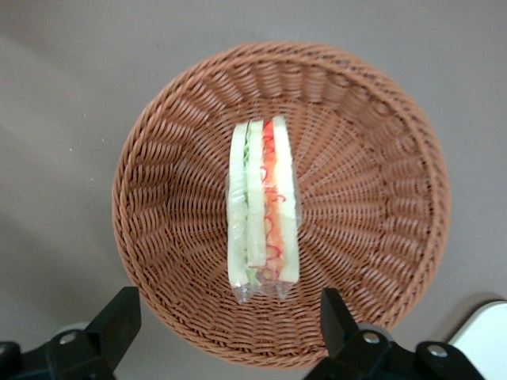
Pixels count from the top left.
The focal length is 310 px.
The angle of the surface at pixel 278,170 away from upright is 52°.
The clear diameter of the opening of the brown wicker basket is 271mm.
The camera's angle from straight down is 9°.
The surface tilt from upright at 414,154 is 23°.
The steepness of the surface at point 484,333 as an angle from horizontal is 1°.
